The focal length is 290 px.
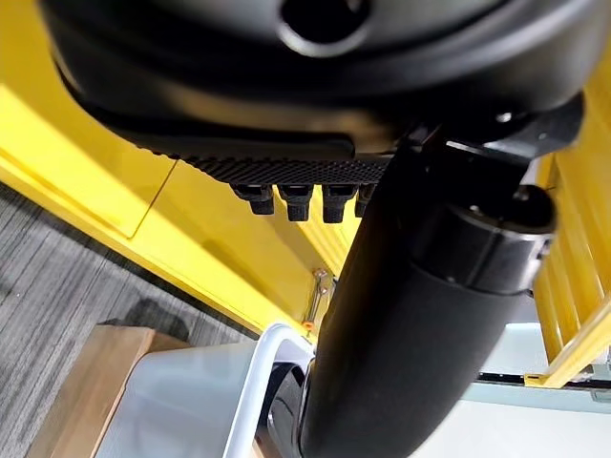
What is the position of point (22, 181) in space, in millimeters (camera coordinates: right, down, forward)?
(-396, -79, 384)

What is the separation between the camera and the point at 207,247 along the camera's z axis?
0.681 meters

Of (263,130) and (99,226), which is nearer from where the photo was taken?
(263,130)

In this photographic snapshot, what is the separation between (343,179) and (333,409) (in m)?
0.069

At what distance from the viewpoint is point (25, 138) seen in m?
0.398

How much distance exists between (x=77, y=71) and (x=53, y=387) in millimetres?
741

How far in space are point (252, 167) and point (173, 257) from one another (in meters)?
0.587

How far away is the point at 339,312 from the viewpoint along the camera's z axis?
0.072 m

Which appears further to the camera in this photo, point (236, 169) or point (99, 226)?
point (99, 226)

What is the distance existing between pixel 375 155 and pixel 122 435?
589 millimetres

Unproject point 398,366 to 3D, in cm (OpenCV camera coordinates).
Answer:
(1.8, 2.9, 6.7)

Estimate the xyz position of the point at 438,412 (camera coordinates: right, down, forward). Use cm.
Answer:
(2.9, 4.2, 7.1)

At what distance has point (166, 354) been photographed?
50.6 centimetres

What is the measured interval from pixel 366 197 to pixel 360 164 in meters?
0.062

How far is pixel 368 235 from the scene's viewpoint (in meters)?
0.065

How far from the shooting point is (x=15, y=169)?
0.378 meters

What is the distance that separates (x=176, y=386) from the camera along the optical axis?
0.452 metres

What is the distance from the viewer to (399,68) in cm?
4.4

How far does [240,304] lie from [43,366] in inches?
15.24

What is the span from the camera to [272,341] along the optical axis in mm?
429

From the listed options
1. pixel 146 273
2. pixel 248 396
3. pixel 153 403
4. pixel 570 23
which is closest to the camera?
pixel 570 23

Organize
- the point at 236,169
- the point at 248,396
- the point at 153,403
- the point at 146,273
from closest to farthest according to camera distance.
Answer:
the point at 236,169, the point at 248,396, the point at 153,403, the point at 146,273

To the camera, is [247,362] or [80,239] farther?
[80,239]
